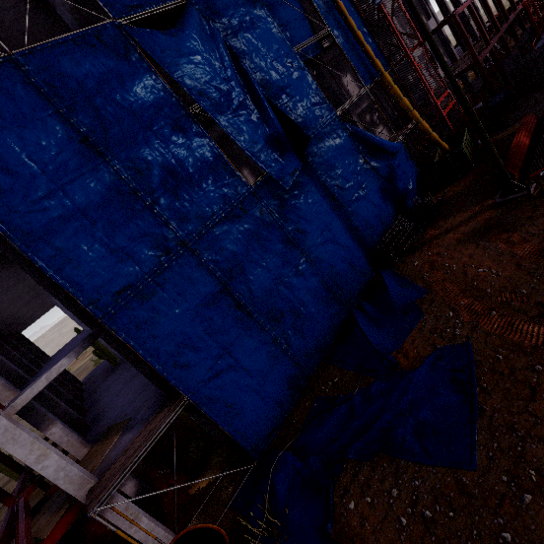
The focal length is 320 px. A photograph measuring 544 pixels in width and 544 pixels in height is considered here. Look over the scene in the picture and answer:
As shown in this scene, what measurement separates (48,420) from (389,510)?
45.6 ft

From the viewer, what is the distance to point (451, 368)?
9694 mm

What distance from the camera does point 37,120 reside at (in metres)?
10.3

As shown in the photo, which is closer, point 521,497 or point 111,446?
point 521,497

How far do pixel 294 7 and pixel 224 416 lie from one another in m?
21.2

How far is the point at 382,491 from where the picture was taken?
8.41m

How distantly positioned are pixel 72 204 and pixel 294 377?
10.7 m

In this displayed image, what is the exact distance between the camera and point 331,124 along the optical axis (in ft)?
57.4

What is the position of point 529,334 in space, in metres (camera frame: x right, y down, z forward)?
(7.40, 1.79, 8.84)

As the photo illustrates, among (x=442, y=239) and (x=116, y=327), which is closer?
(x=116, y=327)

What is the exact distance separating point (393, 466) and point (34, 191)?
1339 cm

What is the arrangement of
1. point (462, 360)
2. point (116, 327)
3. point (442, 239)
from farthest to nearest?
point (442, 239)
point (116, 327)
point (462, 360)

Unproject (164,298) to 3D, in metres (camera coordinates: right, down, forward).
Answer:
(-3.88, 0.94, 11.51)

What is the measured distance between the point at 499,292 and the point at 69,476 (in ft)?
52.1

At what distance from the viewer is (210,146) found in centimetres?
1339

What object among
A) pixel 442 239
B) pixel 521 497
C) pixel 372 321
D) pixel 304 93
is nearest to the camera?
pixel 521 497

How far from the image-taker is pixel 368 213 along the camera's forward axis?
58.9 feet

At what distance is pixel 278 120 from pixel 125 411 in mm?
16150

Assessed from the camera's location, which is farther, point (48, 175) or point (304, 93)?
point (304, 93)

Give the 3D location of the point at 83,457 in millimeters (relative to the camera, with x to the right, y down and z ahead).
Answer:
(-8327, 8207, 14353)

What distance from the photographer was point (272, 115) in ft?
48.3

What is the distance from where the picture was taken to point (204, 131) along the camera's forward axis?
526 inches

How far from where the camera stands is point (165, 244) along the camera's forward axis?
1181cm
